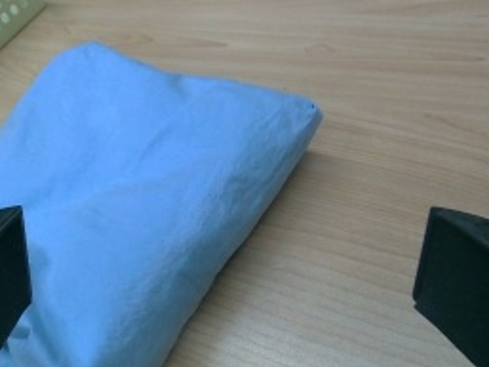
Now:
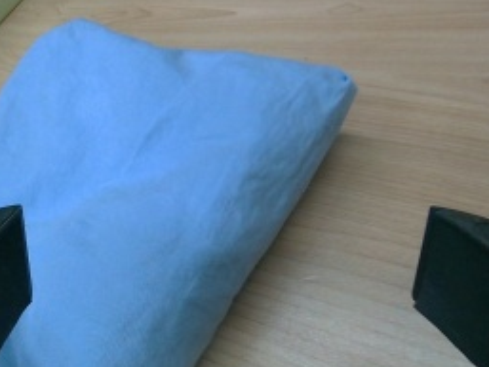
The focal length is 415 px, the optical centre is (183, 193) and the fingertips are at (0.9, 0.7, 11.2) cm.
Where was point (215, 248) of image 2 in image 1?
[203, 232]
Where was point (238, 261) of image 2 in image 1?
[221, 245]
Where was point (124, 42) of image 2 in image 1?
[132, 66]
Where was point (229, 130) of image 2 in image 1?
[217, 142]
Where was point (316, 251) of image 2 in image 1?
[283, 245]
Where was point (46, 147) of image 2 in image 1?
[59, 150]
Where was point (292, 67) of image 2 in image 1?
[271, 95]
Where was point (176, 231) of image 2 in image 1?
[172, 218]
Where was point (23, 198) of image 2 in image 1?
[37, 192]
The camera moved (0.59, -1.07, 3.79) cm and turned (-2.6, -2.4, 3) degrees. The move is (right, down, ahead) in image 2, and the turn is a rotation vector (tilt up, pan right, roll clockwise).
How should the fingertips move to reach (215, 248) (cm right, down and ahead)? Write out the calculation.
In image 1: (203, 232)
Lens distortion: small
Without the rotation = (203, 232) rotated by (2.6, 2.4, -3) degrees = (222, 212)
Disparity in y = 212 - 248 = -36 px
Pixels from centre = 212 - 193 = 19 px
Depth = (focal length × move down - pixels from centre × move ahead) / disparity = (415 × (-1.07) - 19 × 3.79) / (-36) = (-444.05 - 72.01) / (-36) = -516.06 / (-36) = 14.3 cm
Right of the camera = (x - centre x) × depth / focal length = (215 - 183) × 14.3 / 415 = 1.1 cm
Down from the camera = (y - centre y) × depth / focal length = (248 - 193) × 14.3 / 415 = 1.9 cm
Offset = (right, down, depth) - fingertips = (1.1, 1.9, 14.3) - (0.9, 0.7, 11.2) = (0.2, 1.2, 3.1) cm
Between the fingers? no
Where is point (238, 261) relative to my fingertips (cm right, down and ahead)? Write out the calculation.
In image 1: (221, 245)
Lens distortion: small
Without the rotation = (221, 245) rotated by (2.6, 2.4, -3) degrees = (241, 224)
Disparity in y = 224 - 261 = -37 px
Pixels from centre = 224 - 193 = 31 px
Depth = (focal length × move down - pixels from centre × move ahead) / disparity = (415 × (-1.07) - 31 × 3.79) / (-37) = (-444.05 - 117.49) / (-37) = -561.54 / (-37) = 15.2 cm
Right of the camera = (x - centre x) × depth / focal length = (238 - 183) × 15.2 / 415 = 2.0 cm
Down from the camera = (y - centre y) × depth / focal length = (261 - 193) × 15.2 / 415 = 2.5 cm
Offset = (right, down, depth) - fingertips = (2.0, 2.5, 15.2) - (0.9, 0.7, 11.2) = (1.1, 1.8, 4.0) cm
Between the fingers? no
